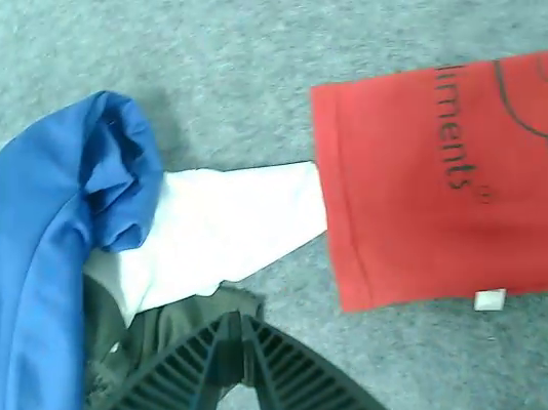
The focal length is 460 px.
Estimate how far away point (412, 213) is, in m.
0.28
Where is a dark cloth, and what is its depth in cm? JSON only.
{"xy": [162, 319], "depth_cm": 28.8}
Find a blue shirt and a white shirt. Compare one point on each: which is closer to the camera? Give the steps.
Blue shirt: at (25, 267), depth ≈ 23.6 cm
White shirt: at (230, 227), depth ≈ 29.2 cm
Depths: 23.6 < 29.2
Closer to the camera: blue shirt
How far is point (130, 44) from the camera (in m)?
0.34
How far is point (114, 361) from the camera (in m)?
0.25
